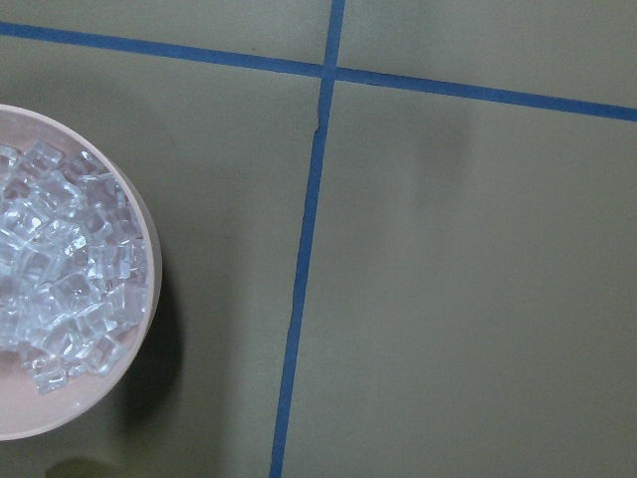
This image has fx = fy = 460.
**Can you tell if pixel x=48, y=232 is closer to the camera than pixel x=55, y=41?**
yep

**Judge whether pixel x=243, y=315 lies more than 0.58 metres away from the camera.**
nope

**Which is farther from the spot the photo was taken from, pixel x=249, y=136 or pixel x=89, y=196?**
pixel x=249, y=136

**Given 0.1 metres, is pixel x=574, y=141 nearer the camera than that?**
nope

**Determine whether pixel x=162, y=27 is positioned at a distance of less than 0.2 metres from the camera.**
nope

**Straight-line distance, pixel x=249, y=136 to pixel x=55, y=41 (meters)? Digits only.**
0.168

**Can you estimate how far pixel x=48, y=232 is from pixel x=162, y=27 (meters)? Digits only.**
0.178

